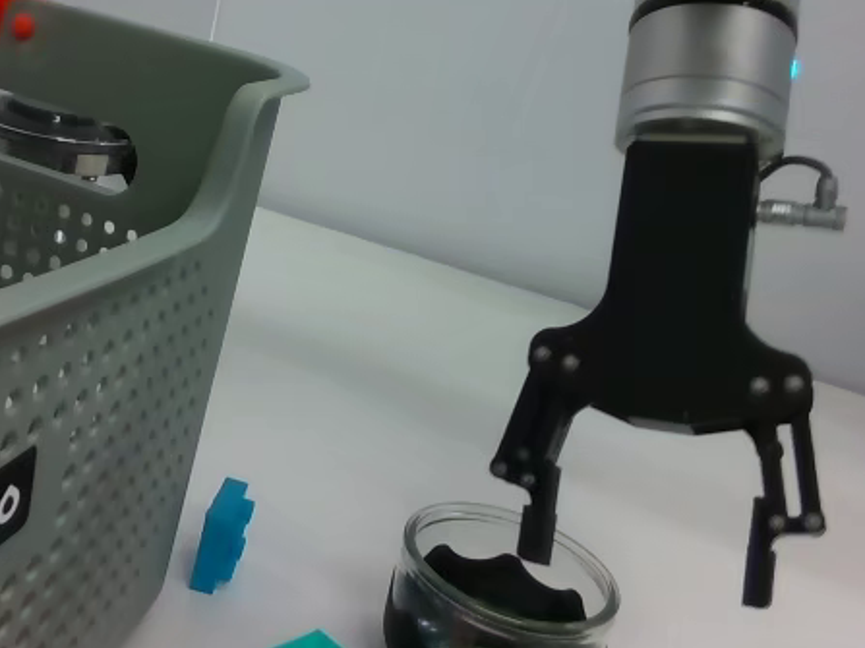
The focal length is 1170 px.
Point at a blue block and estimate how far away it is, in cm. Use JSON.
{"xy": [219, 552], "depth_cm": 43.2}
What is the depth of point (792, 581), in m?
0.55
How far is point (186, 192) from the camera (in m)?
0.41
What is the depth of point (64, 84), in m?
0.43
